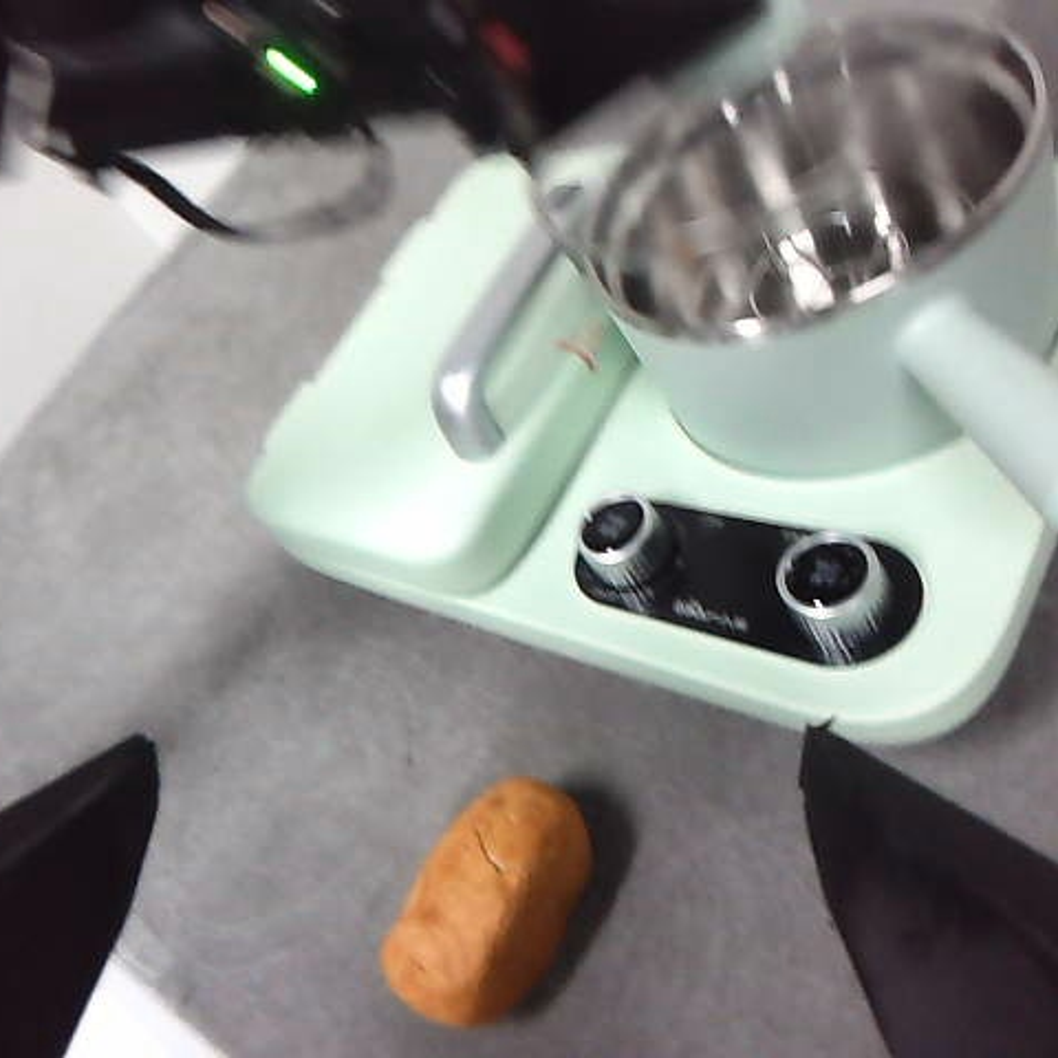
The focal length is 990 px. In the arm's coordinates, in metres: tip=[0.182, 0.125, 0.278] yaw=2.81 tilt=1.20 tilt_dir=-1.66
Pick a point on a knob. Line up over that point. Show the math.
Knob: pixel (829, 578)
Going straight down, the gripper lands: below the picture
Gap right in the picture ~ 0.026 m
Gap up in the picture ~ 0.150 m
Picture right, in the arm's axes = (cos(yaw), sin(yaw)) = (cos(2.81), sin(2.81)) = (-0.946, 0.326)
Picture up, in the arm's axes = (-sin(yaw), cos(yaw)) = (-0.326, -0.946)
Move = gap right * picture right + gap up * picture up = 0.026 * (-0.946, 0.326) + 0.150 * (-0.326, -0.946) = (-0.073, -0.133) m
Target = tip + move = (0.182, 0.125) + (-0.073, -0.133) = (0.109, -0.008) m
Length of the move = sqrt((-0.073)**2 + (-0.133)**2) = 0.152 m
Already lined up (within 0.02 m)? 0.152 >= 0.02, so no
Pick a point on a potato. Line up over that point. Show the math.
Potato: pixel (472, 942)
Going straight down, the gripper lands: below the picture
Gap right in the picture ~ -0.130 m
Gap up in the picture ~ 0.071 m
Picture right, in the arm's axes = (cos(yaw), sin(yaw)) = (cos(2.81), sin(2.81)) = (-0.946, 0.326)
Picture up, in the arm's axes = (-sin(yaw), cos(yaw)) = (-0.326, -0.946)
Move = gap right * picture right + gap up * picture up = -0.130 * (-0.946, 0.326) + 0.071 * (-0.326, -0.946) = (0.100, -0.110) m
Target = tip + move = (0.182, 0.125) + (0.100, -0.110) = (0.282, 0.015) m
Length of the move = sqrt(0.100**2 + (-0.110)**2) = 0.149 m
Already lined up (within 0.02 m)? 0.149 >= 0.02, so no
